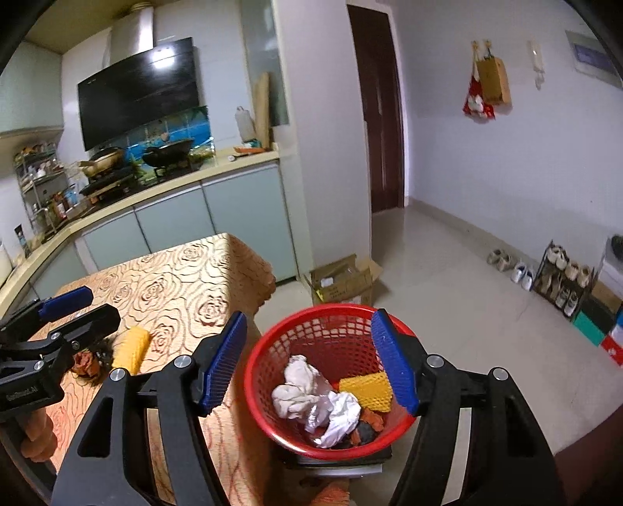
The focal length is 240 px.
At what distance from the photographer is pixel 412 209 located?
2188mm

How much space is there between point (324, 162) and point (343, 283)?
0.52 metres

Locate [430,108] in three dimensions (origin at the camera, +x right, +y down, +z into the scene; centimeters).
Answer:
(102.1, -124.4, 155.0)

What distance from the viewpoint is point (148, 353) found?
0.869 ft

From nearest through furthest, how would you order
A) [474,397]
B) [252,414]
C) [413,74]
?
[474,397]
[252,414]
[413,74]

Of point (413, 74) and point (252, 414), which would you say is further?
point (413, 74)

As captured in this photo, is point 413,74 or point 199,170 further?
point 413,74

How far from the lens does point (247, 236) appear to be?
1.21 meters

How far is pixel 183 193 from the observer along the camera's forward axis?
3.208 feet

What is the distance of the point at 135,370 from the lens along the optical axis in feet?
0.76

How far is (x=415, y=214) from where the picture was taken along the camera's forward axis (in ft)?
6.85

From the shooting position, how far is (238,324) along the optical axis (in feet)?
0.36

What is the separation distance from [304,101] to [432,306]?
1.14m

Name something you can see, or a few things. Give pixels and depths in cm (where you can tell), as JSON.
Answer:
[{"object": "red mesh basket", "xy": [272, 358]}, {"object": "open cardboard box", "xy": [342, 280], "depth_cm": 104.6}, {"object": "shoe rack", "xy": [564, 280]}, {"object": "yellow foam roll", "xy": [130, 348], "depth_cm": 24.9}, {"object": "red scrap", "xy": [85, 362]}, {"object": "kitchen counter", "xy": [175, 183], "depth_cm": 94.4}]

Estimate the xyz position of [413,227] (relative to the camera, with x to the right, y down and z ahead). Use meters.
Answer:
(0.876, -0.240, 1.881)

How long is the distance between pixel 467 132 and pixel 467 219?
28.14 inches

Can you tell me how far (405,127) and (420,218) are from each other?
34.96 inches

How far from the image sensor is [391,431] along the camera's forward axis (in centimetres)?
17.0
